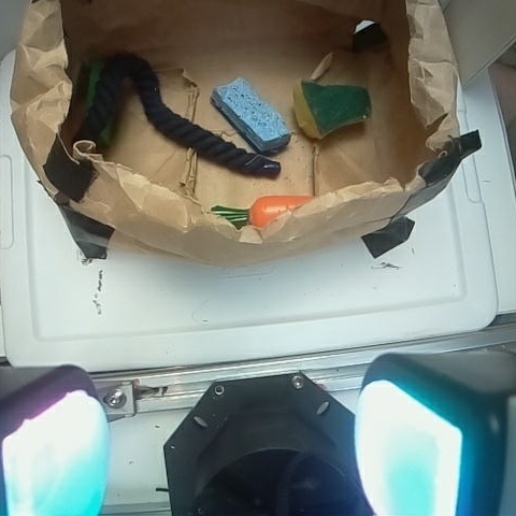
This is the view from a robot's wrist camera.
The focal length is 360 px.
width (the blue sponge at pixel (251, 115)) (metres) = 0.031
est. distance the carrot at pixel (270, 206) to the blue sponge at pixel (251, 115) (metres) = 0.077
